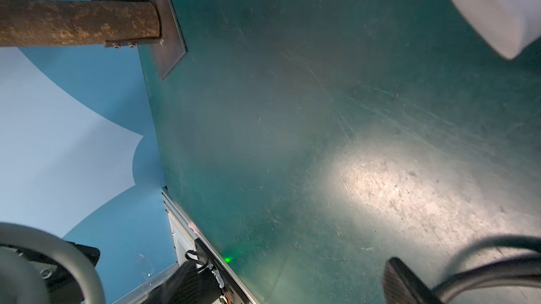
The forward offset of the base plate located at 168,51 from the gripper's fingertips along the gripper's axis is thirty-five centimetres.
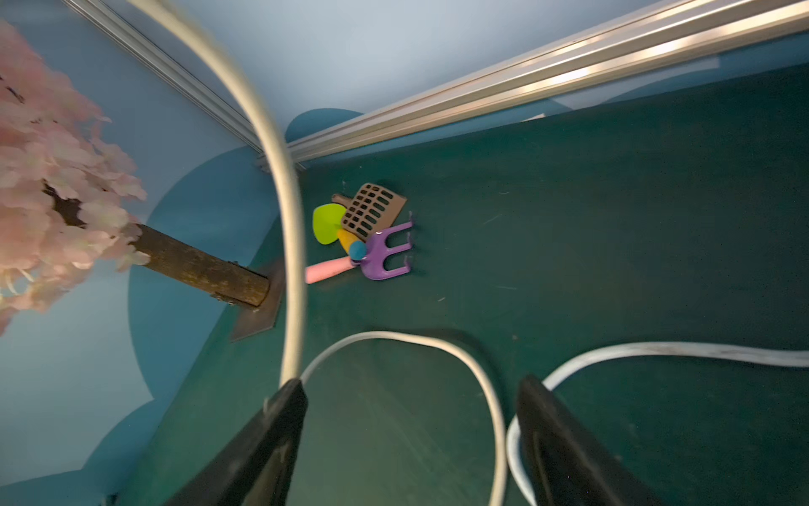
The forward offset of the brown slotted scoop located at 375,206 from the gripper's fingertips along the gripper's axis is thirty-four centimetres.
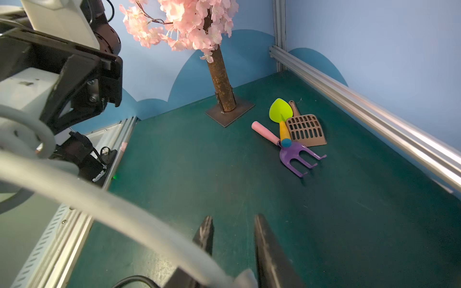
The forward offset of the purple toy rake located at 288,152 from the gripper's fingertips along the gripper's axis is twenty-eight centimetres.
